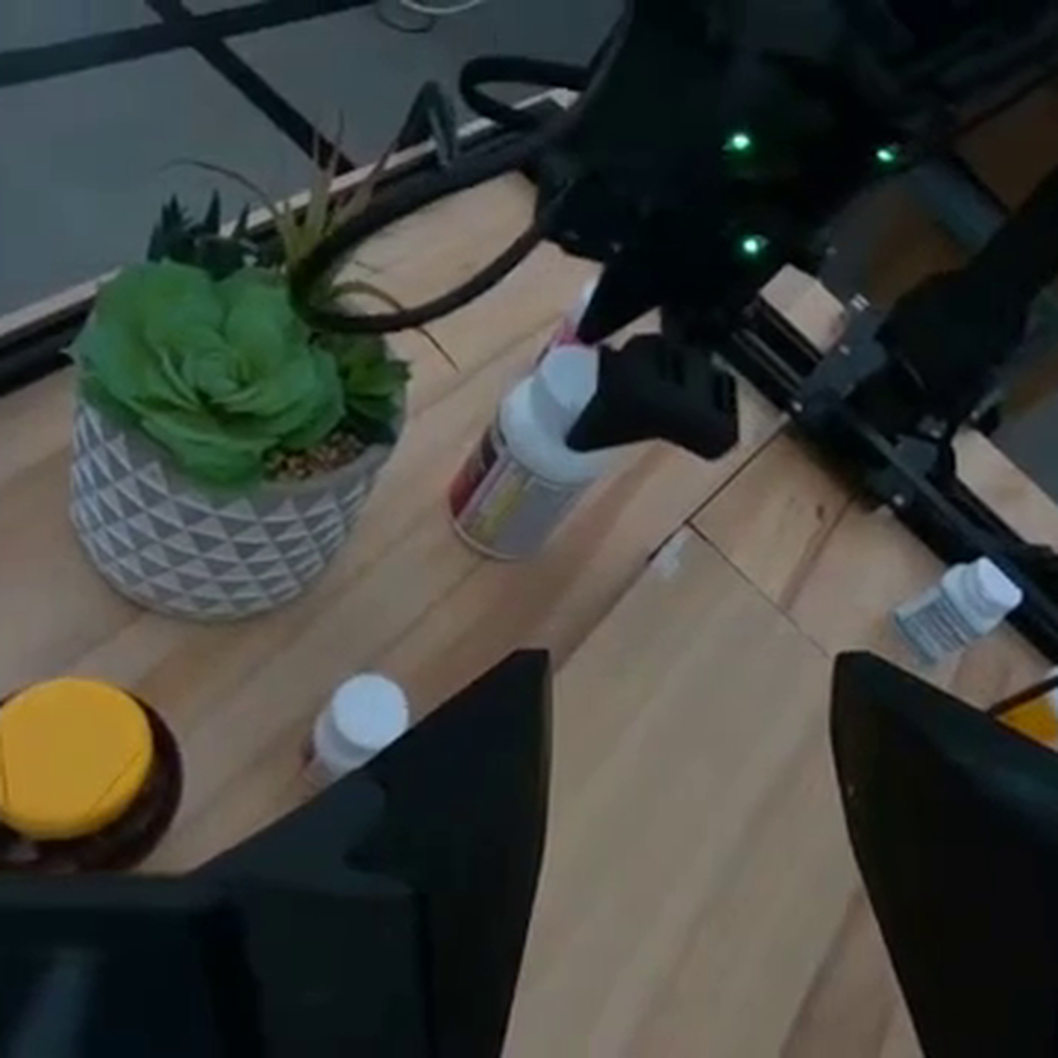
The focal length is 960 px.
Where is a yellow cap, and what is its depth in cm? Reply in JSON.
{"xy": [63, 750], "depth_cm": 28.7}
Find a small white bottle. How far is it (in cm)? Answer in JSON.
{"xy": [527, 474], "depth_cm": 50.4}
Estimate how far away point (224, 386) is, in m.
0.364
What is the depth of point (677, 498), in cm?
66.5
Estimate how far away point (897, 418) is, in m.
0.730
